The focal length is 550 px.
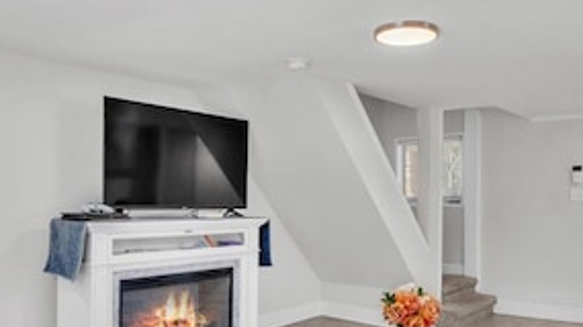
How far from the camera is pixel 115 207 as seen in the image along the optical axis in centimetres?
354

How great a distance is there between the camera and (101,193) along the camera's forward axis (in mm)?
3786

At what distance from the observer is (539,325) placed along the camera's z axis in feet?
16.0

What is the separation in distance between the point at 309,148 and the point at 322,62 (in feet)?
3.51

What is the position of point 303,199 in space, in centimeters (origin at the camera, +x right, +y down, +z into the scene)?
(12, 32, 483)

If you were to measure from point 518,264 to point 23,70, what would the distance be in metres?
4.63

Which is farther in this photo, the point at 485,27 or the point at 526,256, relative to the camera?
the point at 526,256

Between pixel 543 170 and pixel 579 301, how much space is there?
1.30 meters

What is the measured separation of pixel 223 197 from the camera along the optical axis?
13.6 ft

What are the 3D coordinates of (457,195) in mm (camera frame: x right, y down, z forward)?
(1833, 355, 5957)

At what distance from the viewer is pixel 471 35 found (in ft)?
9.15

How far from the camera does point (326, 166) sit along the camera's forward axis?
14.4 feet

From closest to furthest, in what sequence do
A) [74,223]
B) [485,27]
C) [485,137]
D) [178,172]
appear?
[485,27] → [74,223] → [178,172] → [485,137]

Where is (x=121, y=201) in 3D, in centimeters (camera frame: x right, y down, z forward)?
(-105, 25, 355)

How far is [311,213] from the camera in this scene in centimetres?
491

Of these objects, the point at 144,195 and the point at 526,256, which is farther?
the point at 526,256

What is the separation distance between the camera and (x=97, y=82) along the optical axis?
3.80 m

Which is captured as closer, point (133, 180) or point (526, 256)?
point (133, 180)

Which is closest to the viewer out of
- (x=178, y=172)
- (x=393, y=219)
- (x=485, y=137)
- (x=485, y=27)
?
(x=485, y=27)

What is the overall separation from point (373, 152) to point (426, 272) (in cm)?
131

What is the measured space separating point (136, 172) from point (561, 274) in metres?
4.06

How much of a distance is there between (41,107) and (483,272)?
171 inches

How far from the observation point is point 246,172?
4334 mm
